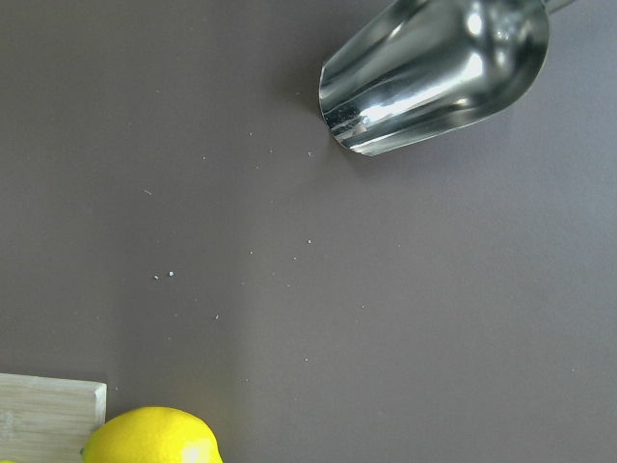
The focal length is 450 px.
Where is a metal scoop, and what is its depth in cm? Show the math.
Position in the image: (434, 72)
Edge pixels: (319, 99), (549, 24)
Size in pixels = √((549 − 319)² + (99 − 24)²) = 242 px
Actual size ≈ 15.1 cm
Distance = focal length × actual size / size in pixels = 450 × 15.1 / 242 = 28.1 cm
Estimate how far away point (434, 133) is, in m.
0.31
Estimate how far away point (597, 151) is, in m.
0.33
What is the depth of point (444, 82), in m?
0.30
